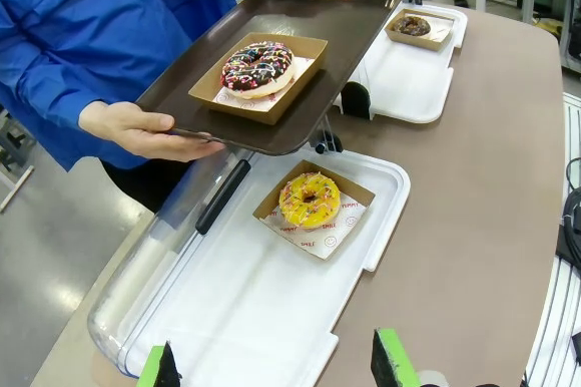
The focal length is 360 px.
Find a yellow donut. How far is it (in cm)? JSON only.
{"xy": [311, 199], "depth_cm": 54.7}
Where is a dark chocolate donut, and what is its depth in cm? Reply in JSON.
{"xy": [258, 63], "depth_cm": 40.7}
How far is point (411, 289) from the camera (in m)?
0.460
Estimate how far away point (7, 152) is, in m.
2.794
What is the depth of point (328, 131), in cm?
54.4
